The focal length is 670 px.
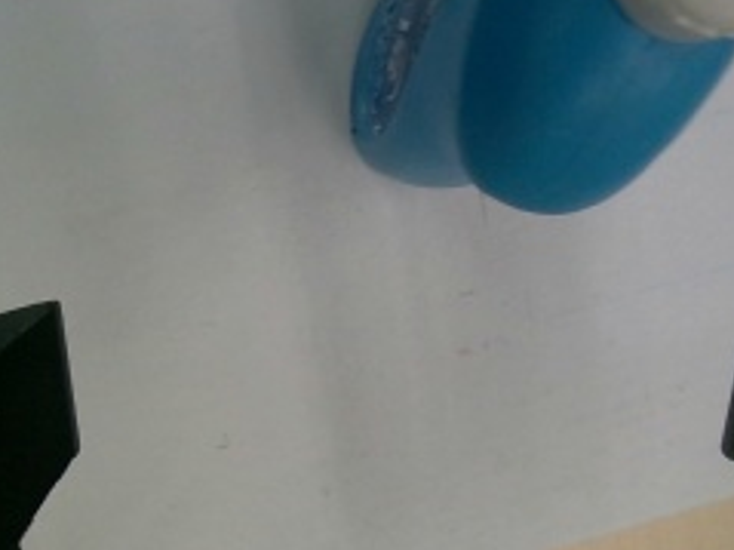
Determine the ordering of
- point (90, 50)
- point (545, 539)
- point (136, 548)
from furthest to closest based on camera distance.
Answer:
1. point (545, 539)
2. point (136, 548)
3. point (90, 50)

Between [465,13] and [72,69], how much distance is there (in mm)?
182

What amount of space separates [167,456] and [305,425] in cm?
6.2

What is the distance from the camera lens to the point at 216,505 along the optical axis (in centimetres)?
29.7

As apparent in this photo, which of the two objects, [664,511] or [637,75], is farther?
[664,511]

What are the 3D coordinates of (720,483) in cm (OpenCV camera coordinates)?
(17.9, 10.7, 34.4)

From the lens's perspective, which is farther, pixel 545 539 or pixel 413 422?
pixel 545 539

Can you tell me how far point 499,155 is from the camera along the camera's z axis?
13.4 cm

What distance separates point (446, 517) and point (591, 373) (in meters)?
0.097

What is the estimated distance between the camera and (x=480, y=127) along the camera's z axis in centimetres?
13.3

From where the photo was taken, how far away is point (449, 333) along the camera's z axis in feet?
0.989

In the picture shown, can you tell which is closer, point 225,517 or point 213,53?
point 213,53

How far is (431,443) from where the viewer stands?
1.018ft

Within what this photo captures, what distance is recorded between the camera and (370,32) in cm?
25.1

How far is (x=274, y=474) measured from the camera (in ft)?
0.982

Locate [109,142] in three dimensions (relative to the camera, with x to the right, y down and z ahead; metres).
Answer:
(-0.103, -0.052, 0.261)

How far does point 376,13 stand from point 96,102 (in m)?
0.114

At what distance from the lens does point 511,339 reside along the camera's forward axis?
308 mm

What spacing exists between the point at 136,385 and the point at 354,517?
0.387ft

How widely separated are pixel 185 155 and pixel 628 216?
19.6 centimetres

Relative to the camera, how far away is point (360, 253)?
11.32 inches

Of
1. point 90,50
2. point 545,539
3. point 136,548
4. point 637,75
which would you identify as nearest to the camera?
point 637,75

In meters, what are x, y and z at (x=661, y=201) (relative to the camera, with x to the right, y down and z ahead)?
(0.133, -0.033, 0.309)
